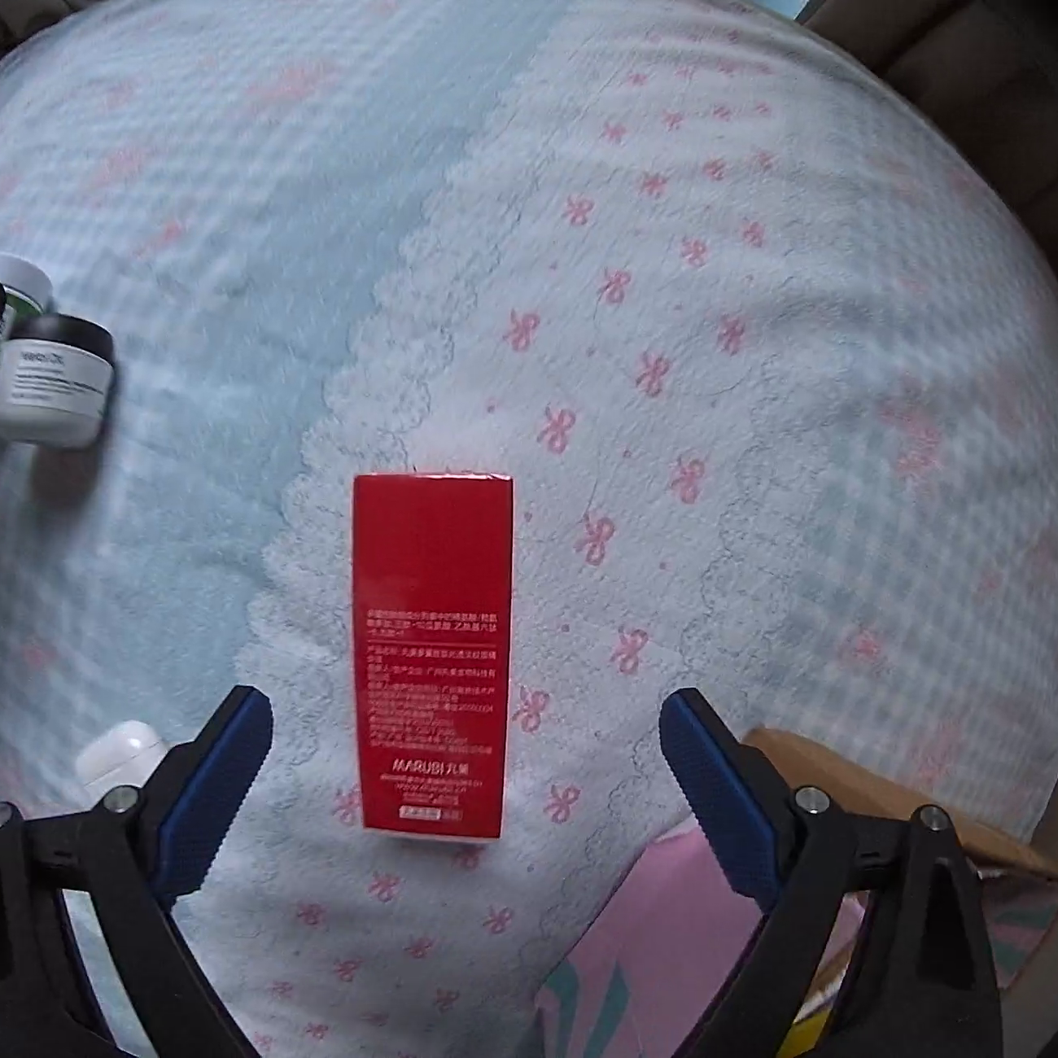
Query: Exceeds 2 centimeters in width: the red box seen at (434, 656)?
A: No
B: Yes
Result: B
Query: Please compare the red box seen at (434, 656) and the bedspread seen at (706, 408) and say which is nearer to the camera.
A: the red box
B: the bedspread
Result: A
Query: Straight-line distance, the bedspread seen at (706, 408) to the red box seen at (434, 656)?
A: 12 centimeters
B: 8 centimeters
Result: A
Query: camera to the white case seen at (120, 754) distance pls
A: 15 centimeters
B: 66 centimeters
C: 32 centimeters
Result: A
